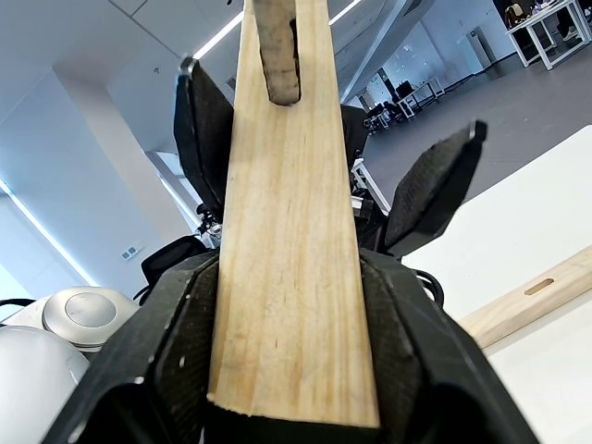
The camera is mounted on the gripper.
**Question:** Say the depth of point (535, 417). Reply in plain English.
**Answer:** The distance between the lens and point (535, 417) is 23 centimetres.

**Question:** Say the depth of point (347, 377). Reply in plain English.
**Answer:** The distance between the lens and point (347, 377) is 7 centimetres.

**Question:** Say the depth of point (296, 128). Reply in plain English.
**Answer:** The distance between the lens and point (296, 128) is 10 centimetres.

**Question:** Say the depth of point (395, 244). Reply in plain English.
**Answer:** The distance between the lens and point (395, 244) is 11 centimetres.

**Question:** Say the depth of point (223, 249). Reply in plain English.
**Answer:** The distance between the lens and point (223, 249) is 9 centimetres.

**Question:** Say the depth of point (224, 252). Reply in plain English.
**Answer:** The distance between the lens and point (224, 252) is 9 centimetres.

